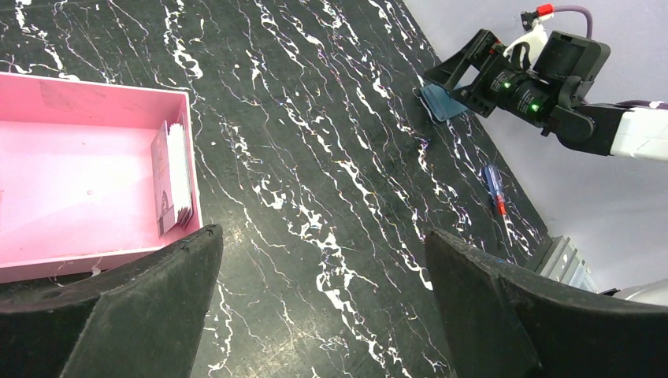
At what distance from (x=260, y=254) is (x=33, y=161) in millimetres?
225

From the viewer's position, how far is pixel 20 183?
288mm

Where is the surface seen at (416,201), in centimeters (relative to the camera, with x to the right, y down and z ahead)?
(14.0, 1.4, 54.1)

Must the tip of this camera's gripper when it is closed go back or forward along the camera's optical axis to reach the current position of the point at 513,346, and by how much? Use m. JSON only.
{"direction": "back", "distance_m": 0.070}

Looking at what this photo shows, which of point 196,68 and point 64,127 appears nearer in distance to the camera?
point 64,127

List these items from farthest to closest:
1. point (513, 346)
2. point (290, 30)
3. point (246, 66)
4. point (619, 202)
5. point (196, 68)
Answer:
point (619, 202)
point (290, 30)
point (246, 66)
point (196, 68)
point (513, 346)

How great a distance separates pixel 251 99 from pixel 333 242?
0.215m

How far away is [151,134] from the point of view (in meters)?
0.359

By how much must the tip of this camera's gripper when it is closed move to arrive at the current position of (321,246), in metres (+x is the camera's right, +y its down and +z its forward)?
(-0.005, 0.050, 0.276)

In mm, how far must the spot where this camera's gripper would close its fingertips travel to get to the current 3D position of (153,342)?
77

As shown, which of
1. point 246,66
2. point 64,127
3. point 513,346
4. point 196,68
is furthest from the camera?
point 246,66

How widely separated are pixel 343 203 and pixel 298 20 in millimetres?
314

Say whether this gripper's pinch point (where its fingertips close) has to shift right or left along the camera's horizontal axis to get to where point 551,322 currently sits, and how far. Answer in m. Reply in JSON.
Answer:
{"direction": "right", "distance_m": 0.047}

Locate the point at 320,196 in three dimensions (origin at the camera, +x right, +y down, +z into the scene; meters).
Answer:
(-0.010, 0.005, 0.450)

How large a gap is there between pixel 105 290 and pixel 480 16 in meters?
0.803

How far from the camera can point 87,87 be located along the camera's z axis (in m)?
0.284

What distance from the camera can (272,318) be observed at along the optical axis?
364 mm

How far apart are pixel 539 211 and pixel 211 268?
0.781 m

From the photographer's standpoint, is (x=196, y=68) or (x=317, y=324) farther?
(x=196, y=68)

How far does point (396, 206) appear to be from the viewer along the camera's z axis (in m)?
0.515

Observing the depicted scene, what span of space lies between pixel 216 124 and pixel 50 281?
8.89 inches

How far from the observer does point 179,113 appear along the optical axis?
1.102ft

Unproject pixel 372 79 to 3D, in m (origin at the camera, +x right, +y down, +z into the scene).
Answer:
(0.079, -0.198, 0.595)

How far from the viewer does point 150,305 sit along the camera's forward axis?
90mm

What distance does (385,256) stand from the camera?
0.471 meters

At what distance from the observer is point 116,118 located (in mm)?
331

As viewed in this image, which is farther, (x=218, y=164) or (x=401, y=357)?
(x=401, y=357)
